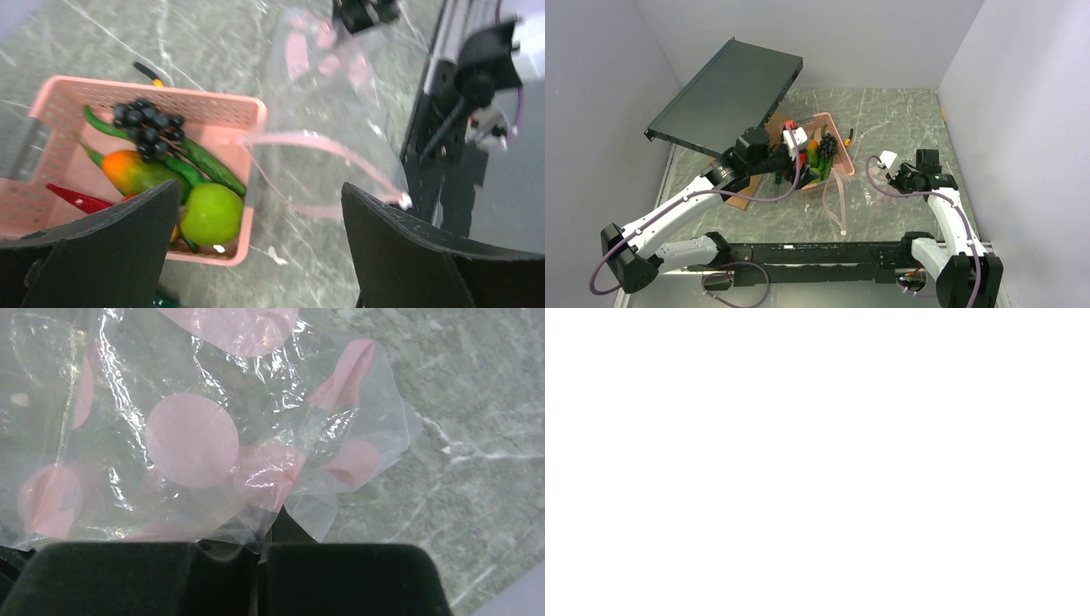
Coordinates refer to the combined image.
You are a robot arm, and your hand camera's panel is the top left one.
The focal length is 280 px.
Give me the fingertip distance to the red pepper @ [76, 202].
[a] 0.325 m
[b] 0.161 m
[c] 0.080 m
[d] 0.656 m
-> a
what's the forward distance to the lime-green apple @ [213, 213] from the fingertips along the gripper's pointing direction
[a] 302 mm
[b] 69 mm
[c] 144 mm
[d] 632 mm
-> b
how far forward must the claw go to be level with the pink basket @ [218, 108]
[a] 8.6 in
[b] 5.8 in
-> a
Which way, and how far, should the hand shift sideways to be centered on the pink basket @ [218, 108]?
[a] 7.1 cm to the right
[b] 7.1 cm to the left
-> b
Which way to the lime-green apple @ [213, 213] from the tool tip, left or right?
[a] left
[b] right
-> a
